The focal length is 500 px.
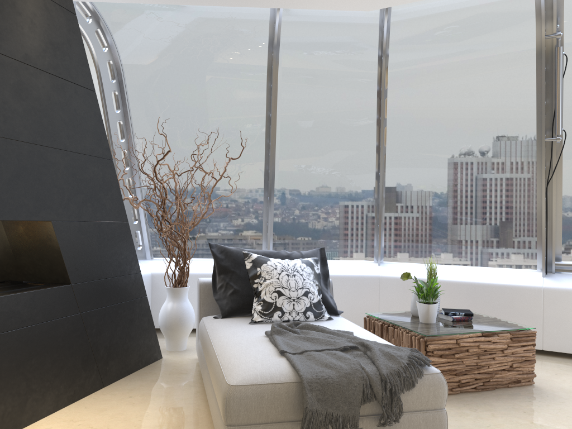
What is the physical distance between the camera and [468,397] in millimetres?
3372

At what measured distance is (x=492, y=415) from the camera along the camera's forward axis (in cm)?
307

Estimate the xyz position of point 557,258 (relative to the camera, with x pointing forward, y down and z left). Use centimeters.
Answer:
(484, 43, -265)

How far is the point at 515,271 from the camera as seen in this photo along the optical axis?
489cm

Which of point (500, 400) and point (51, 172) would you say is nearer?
point (51, 172)

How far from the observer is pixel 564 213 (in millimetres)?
4746

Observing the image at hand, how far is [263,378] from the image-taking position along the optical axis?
238cm

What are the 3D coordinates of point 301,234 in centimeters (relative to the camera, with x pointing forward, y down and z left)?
(566, 23, -18)

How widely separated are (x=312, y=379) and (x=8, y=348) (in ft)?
5.41

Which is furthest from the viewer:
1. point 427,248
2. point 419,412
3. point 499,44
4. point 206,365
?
point 427,248

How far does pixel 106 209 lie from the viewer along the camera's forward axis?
3464 mm

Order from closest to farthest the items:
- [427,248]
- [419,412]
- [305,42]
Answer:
[419,412], [305,42], [427,248]

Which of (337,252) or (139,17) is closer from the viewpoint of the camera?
(139,17)

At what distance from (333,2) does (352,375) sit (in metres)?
2.85

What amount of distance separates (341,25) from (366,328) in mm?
2893

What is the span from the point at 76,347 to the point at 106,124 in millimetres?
2522

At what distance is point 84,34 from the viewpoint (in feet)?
15.1

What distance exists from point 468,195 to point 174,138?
3.14 m

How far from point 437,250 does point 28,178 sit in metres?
4.13

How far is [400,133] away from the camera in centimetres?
529

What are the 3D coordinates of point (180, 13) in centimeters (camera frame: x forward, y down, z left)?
(471, -191, 100)

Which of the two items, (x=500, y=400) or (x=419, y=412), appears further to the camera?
(x=500, y=400)

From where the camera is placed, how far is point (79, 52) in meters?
3.17
